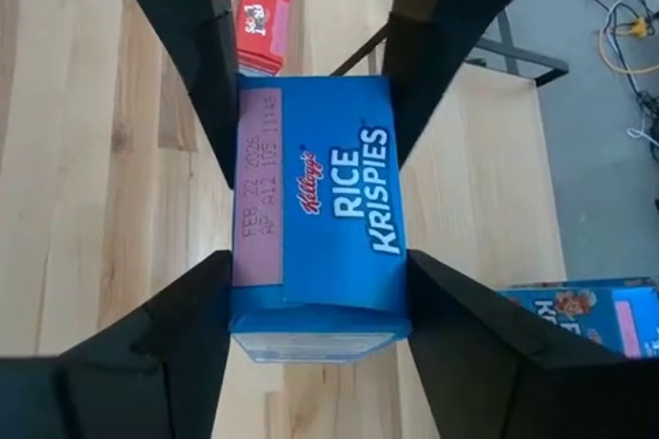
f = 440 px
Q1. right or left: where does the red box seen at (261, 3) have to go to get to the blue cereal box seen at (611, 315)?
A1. right

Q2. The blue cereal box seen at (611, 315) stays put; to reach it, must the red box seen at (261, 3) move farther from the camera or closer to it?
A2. closer

